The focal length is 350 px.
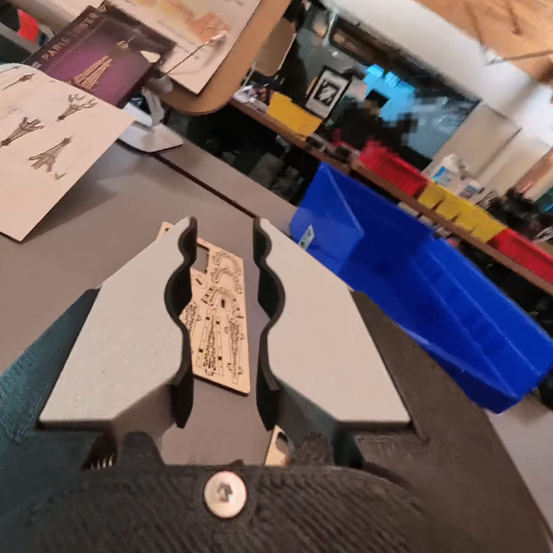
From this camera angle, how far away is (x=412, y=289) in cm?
53.8

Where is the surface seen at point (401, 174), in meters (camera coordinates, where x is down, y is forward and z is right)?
(-0.488, 1.682, 0.554)

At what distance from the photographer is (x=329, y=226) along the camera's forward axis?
0.364m

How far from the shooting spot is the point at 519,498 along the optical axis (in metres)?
0.062

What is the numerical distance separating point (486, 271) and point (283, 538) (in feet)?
6.979

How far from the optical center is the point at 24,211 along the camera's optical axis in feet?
0.686

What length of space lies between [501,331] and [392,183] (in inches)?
53.54

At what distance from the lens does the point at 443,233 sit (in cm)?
190.8

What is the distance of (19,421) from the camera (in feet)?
0.191

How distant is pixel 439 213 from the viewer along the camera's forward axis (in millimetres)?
1783

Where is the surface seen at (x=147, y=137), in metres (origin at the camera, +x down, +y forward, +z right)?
(-0.210, 0.479, -0.194)

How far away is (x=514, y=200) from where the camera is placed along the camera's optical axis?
215.0 cm

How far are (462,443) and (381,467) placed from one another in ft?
0.052

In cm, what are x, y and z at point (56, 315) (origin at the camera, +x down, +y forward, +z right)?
(2.1, 18.2, -12.5)

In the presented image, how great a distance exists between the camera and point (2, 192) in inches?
8.14

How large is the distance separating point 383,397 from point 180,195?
1.230 feet
